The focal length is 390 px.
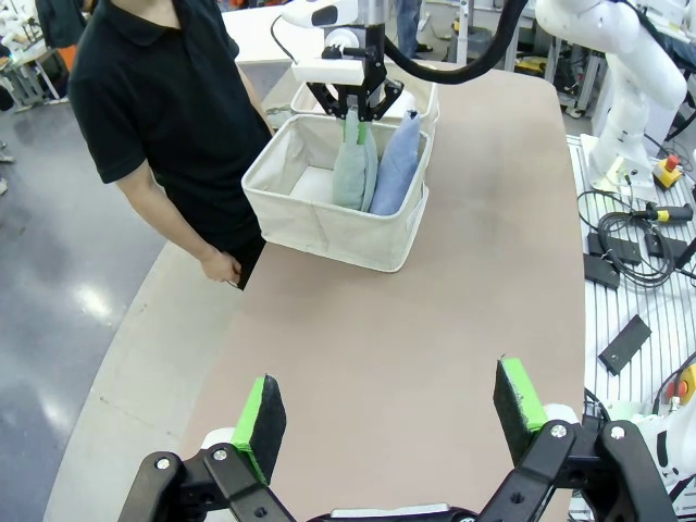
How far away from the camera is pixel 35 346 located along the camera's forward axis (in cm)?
170.2

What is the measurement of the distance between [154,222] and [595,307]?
3.208 feet

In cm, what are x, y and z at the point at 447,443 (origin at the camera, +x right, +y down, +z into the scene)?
(14.5, 25.4, 51.2)

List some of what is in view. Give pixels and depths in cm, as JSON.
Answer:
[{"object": "black shirt", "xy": [164, 98], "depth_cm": 63.9}]

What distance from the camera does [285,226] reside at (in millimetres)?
681

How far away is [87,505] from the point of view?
1.201 meters

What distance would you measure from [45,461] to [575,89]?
12.193 ft

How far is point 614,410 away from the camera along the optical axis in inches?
23.77

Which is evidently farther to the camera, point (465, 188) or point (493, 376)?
point (465, 188)

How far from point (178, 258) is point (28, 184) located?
217.2 cm

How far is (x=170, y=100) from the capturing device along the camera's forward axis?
645 millimetres

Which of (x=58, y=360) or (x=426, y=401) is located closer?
(x=426, y=401)

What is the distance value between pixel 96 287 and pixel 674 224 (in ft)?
8.314

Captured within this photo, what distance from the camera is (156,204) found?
75.6 cm

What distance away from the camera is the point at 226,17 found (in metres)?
1.547

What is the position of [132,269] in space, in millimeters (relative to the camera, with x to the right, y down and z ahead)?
(-1152, 21, 1912)

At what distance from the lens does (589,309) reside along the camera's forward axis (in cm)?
74.3

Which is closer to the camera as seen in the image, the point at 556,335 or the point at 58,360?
the point at 556,335
